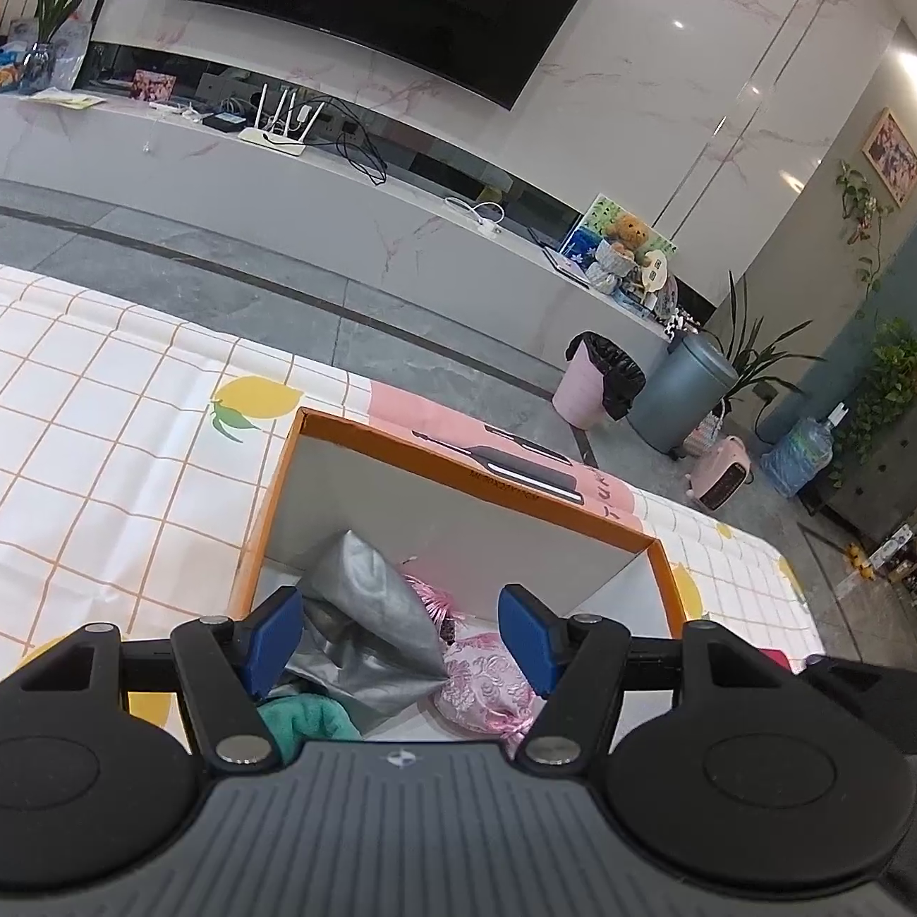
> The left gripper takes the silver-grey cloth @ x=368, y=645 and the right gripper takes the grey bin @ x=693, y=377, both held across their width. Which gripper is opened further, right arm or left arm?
Right arm
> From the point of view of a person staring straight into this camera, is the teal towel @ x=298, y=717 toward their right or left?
Right
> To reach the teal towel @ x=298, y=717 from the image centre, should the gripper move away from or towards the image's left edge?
Towards
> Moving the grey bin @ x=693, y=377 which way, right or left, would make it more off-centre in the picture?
Right
